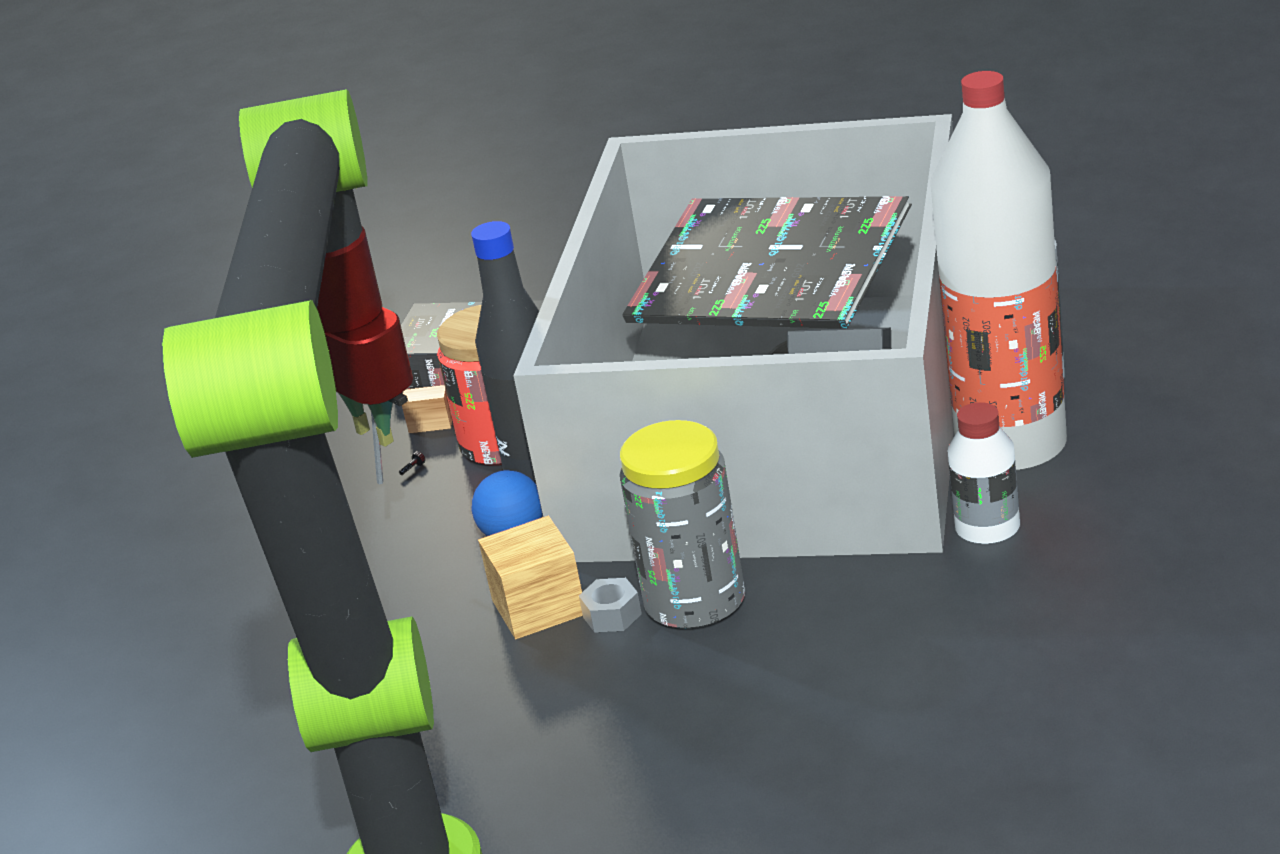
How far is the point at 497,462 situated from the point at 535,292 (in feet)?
0.994

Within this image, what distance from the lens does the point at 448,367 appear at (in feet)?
6.048

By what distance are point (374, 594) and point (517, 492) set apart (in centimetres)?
46.1

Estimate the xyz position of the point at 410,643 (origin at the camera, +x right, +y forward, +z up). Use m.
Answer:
(-0.136, 1.342, -0.128)

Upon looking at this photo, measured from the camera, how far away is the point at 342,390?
5.431 ft

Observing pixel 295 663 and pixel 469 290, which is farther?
pixel 469 290

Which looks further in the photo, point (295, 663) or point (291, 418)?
point (295, 663)

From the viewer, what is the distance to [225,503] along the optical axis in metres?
1.902

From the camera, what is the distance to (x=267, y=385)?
3.713 feet

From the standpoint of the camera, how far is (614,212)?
1.949 m

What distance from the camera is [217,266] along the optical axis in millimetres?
2288

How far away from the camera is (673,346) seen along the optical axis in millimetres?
2004

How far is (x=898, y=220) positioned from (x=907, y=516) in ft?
0.943

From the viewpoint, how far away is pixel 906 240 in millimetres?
1988

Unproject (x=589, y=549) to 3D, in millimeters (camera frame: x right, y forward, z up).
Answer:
(-39, 1742, -94)

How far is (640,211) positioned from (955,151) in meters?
0.427

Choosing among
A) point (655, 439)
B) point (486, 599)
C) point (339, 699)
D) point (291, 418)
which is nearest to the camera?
point (291, 418)
